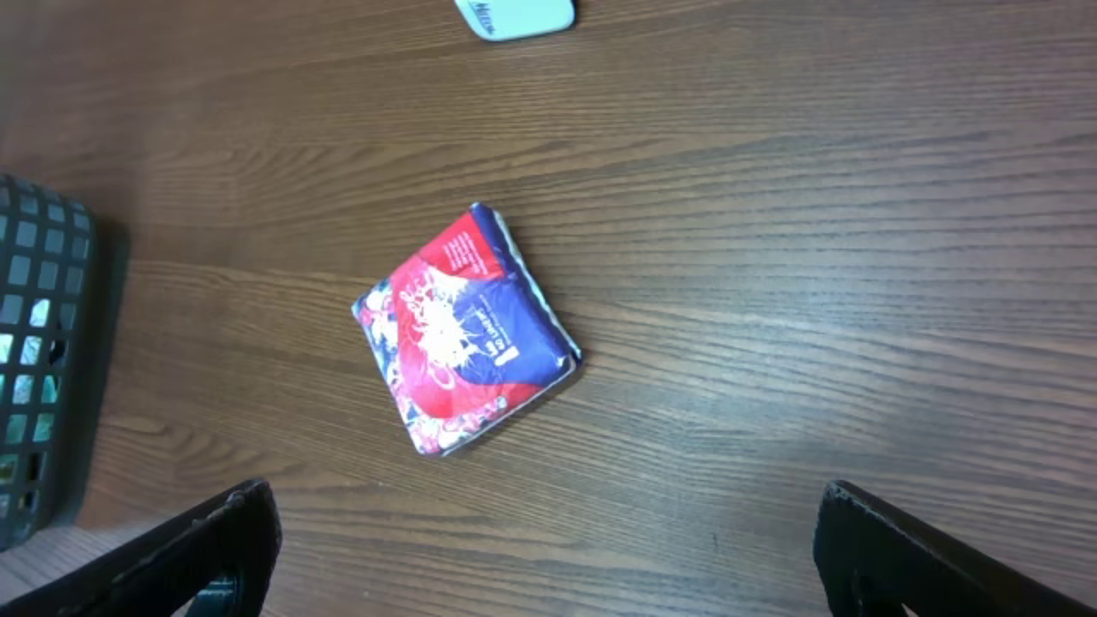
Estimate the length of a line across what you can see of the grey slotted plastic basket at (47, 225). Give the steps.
Physical span ≈ 32.1 cm
Edge pixels: (48, 191), (48, 516)
Apparent span = 516 - 191 = 325 px
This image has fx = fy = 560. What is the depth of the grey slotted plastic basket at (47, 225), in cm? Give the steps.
Distance = focal length × physical span / apparent span = 560 × 32.1 / 325 = 55.3 cm
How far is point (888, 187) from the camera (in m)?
0.33
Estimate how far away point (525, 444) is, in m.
0.40
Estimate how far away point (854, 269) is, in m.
0.33
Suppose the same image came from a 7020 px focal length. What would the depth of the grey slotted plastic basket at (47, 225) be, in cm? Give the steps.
Distance = focal length × physical span / apparent span = 7020 × 32.1 / 325 = 693.4 cm
